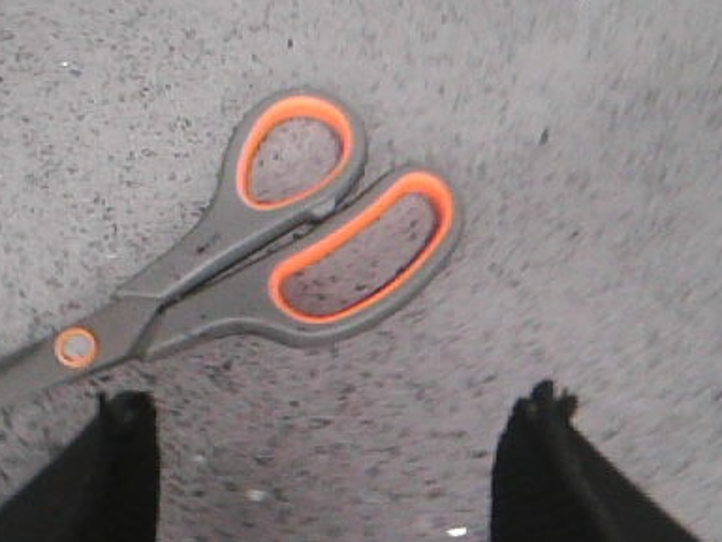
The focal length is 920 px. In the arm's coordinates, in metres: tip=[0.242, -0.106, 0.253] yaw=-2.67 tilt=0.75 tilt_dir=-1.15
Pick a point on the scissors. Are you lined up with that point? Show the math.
Scissors: pixel (207, 290)
Where the gripper would land if lowered straight down: (289, 524)
Offset right in the image ≈ -0.027 m
Offset up in the image ≈ 0.062 m
Image right, in the arm's axes = (cos(yaw), sin(yaw)) = (cos(-2.67), sin(-2.67)) = (-0.891, -0.454)
Image up, in the arm's axes = (-sin(yaw), cos(yaw)) = (0.454, -0.891)
Move = offset right × image right + offset up × image up = -0.027 × (-0.891, -0.454) + 0.062 × (0.454, -0.891) = (0.052, -0.043) m
Target = tip + move = (0.242, -0.106) + (0.052, -0.043) = (0.294, -0.149) m
Distance to move = √(0.052² + (-0.043)²) = 0.067 m
Lined up (within 0.02 m)? 0.067 ≥ 0.02, so no
